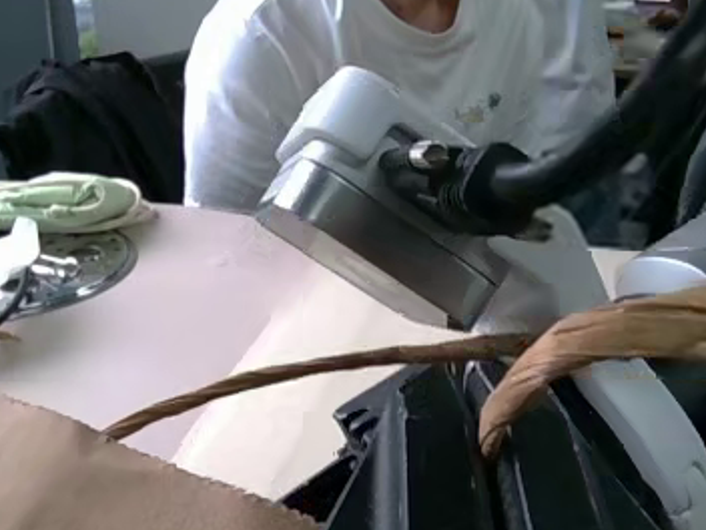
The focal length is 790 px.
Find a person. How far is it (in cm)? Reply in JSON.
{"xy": [380, 27], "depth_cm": 80.7}
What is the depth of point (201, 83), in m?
0.807
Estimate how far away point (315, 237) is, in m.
0.123
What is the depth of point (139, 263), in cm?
61.2
